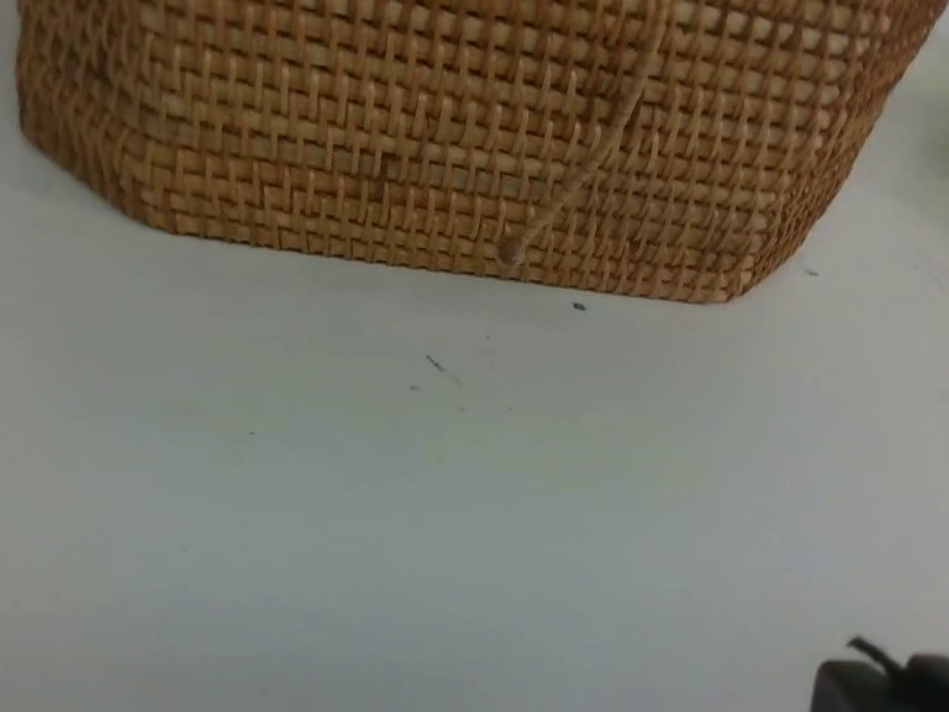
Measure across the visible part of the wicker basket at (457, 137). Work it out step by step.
True span ~ 24.0 cm
Edge pixels: (40, 151), (859, 151)
Span in pixels = 859 - 40 = 819 px
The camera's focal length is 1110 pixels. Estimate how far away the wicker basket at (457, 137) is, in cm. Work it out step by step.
Distance = focal length * true span / span in pixels = 1110 * 24.0 / 819 = 32.5 cm
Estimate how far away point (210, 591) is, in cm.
23.7
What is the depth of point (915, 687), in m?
0.107
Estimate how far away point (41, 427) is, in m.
0.256
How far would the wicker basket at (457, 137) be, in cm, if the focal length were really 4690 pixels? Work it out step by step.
Distance = focal length * true span / span in pixels = 4690 * 24.0 / 819 = 137.4 cm
